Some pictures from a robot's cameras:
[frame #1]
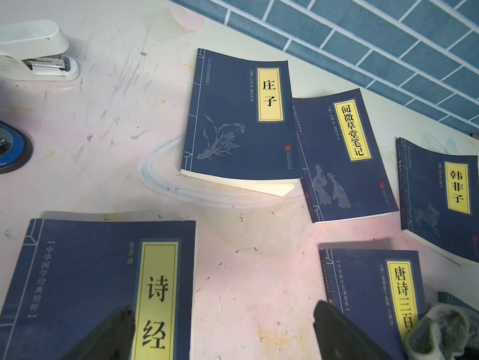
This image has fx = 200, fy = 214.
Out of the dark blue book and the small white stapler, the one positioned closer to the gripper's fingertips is the dark blue book.
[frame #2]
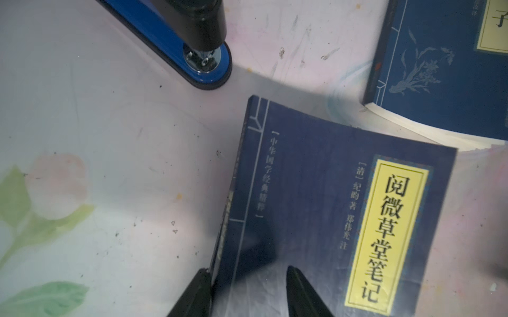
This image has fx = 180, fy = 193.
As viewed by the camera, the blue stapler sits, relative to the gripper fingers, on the left.
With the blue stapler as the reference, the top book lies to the right in the picture.
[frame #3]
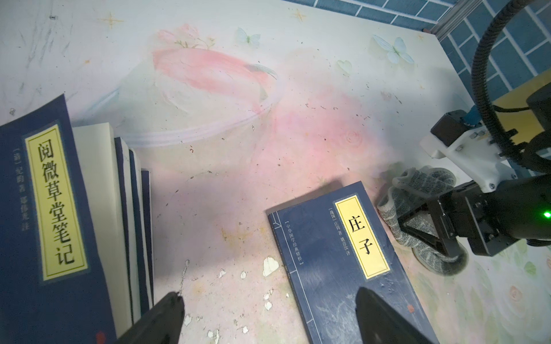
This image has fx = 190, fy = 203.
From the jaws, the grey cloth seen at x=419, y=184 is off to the right as seen in the photo.
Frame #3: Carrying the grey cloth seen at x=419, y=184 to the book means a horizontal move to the left in the frame.
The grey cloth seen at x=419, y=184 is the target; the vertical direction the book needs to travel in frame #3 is up.
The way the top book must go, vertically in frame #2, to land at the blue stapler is up.
